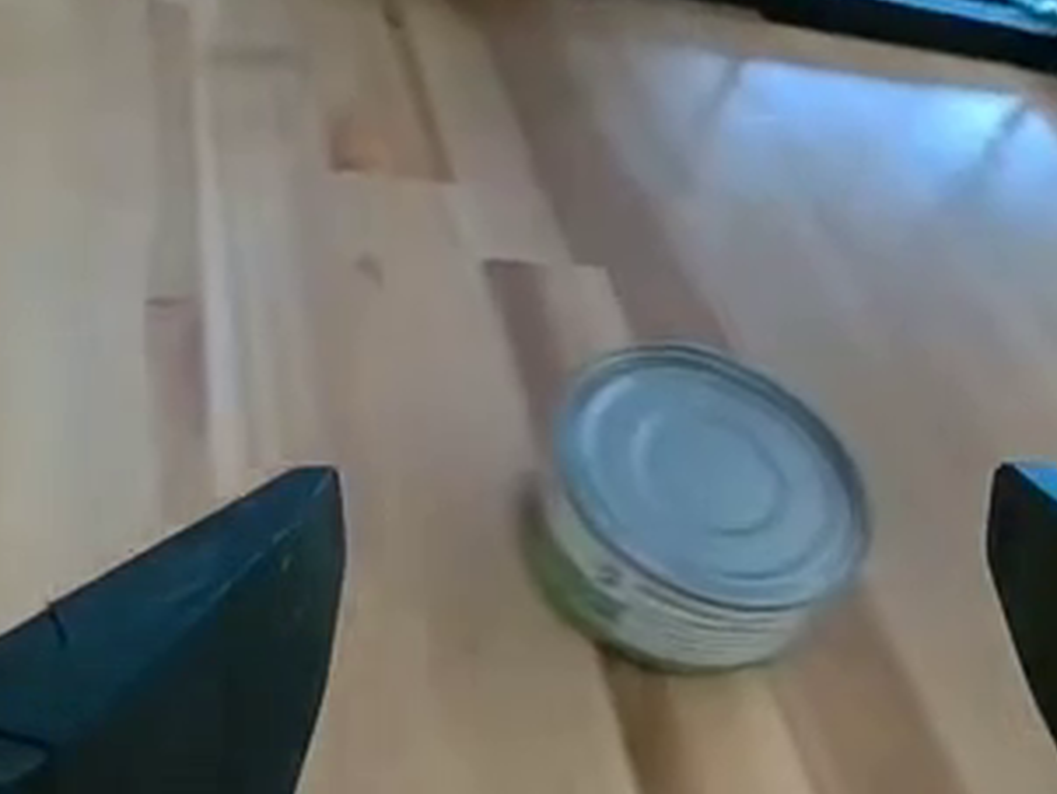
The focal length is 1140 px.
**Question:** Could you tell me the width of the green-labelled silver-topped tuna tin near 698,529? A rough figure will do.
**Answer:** I'd say 8 cm.

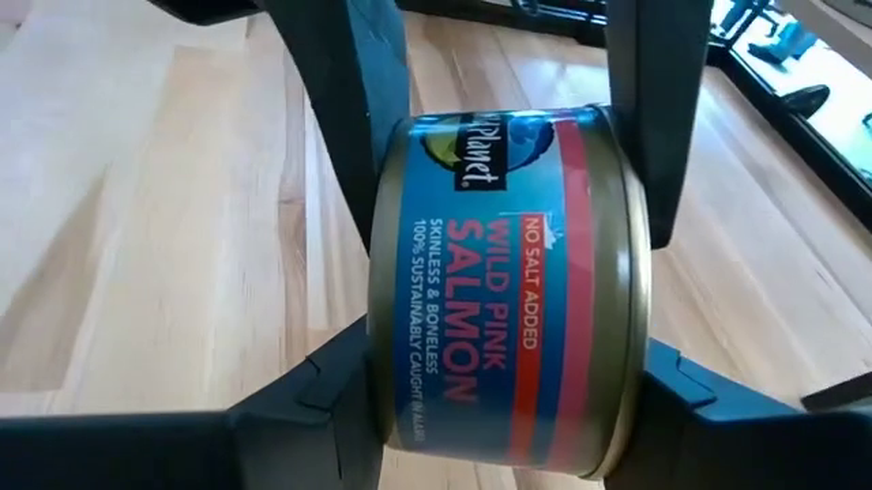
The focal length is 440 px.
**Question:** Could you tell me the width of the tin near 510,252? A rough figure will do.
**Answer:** I'd say 4 cm.

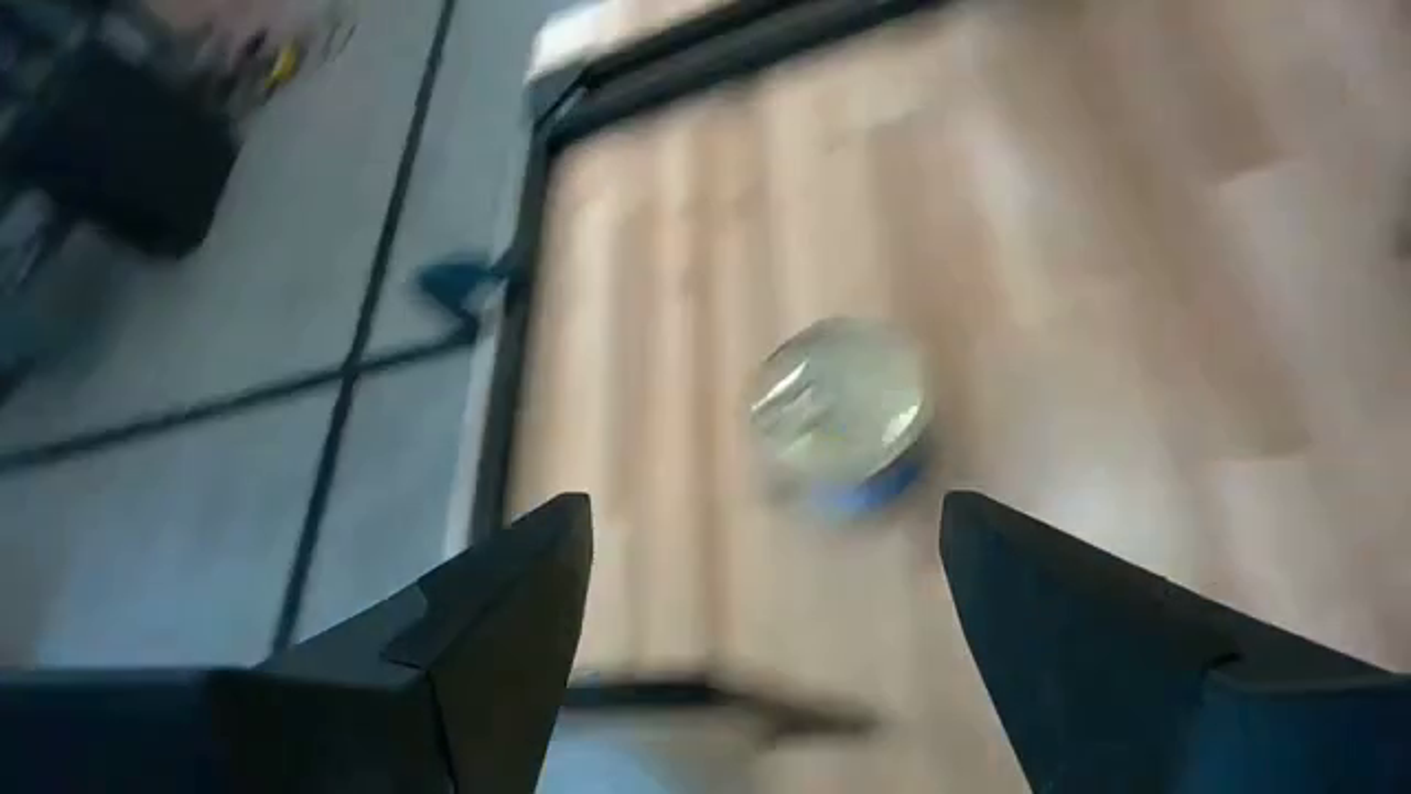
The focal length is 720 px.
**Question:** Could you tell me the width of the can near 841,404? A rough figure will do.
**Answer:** I'd say 8 cm.

